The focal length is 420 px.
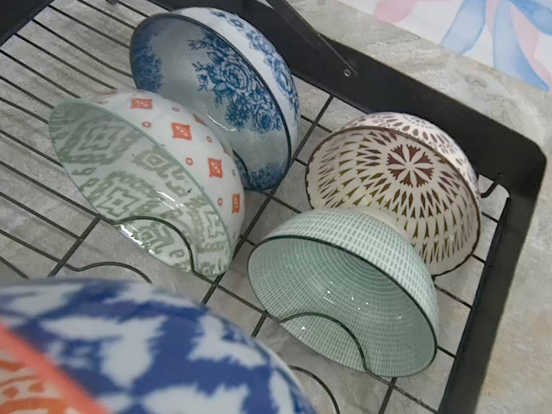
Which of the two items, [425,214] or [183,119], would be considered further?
[425,214]

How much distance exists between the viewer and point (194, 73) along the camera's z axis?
0.321 meters

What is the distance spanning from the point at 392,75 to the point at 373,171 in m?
0.067

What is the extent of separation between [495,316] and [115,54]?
360mm

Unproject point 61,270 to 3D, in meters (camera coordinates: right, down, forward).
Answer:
(-0.141, 0.042, 0.309)

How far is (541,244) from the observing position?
0.312m

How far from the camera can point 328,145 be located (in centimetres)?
25.4

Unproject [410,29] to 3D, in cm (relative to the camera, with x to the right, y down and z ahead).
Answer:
(13.8, -16.7, 42.3)

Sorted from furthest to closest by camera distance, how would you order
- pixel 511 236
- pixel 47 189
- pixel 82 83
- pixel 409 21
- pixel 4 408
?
1. pixel 409 21
2. pixel 82 83
3. pixel 47 189
4. pixel 511 236
5. pixel 4 408

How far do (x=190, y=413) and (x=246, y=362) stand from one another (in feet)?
0.048

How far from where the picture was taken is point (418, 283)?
0.189 m

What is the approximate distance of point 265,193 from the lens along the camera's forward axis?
30.9cm

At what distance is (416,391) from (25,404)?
228mm

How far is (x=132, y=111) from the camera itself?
0.216m

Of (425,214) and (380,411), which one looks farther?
(425,214)

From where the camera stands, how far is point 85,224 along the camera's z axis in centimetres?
32.5

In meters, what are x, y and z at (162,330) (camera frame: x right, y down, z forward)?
(-0.017, 0.018, 0.067)

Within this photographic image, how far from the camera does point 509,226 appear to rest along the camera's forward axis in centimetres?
26.6

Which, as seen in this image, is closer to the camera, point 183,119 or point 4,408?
point 4,408

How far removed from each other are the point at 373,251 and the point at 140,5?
342 millimetres

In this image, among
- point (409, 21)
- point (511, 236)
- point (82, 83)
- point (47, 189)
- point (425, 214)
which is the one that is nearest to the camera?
point (511, 236)

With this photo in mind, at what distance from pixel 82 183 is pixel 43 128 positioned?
0.335 ft

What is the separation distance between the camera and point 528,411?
0.842ft
